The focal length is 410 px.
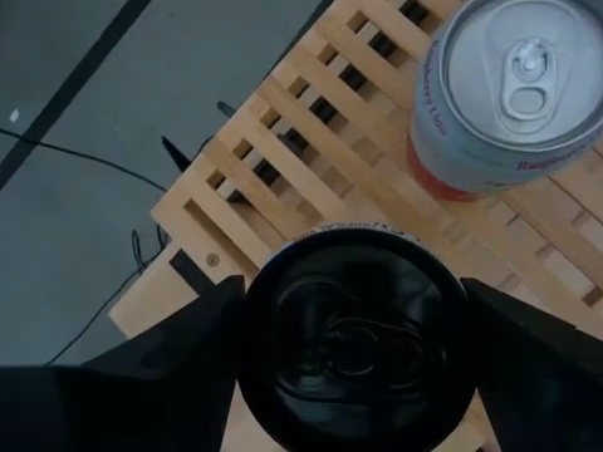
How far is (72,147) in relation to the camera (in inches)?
57.81

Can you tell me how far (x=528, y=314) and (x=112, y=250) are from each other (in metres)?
1.526

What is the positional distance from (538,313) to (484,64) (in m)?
0.078

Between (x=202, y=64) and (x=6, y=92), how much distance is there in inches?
30.11

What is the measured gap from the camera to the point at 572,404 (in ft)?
0.203

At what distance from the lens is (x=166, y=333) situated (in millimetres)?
72

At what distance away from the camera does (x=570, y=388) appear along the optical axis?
2.44 inches

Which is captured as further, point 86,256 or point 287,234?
point 86,256

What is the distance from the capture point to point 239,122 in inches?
10.40

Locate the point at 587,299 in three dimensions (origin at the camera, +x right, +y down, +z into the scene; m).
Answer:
(0.160, 0.041, 0.217)

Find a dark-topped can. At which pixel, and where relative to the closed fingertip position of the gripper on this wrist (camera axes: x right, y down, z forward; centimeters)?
[352,339], offset (-0.5, 0.5, -1.9)

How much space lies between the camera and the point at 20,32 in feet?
4.948

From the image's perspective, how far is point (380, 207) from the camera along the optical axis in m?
0.243

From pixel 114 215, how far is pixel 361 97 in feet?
4.480

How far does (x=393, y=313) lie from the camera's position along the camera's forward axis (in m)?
0.088

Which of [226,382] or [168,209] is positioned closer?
[226,382]

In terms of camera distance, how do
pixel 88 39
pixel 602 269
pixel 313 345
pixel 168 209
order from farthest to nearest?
1. pixel 88 39
2. pixel 168 209
3. pixel 602 269
4. pixel 313 345

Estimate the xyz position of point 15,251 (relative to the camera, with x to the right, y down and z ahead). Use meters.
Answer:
(-1.040, 0.094, 1.528)
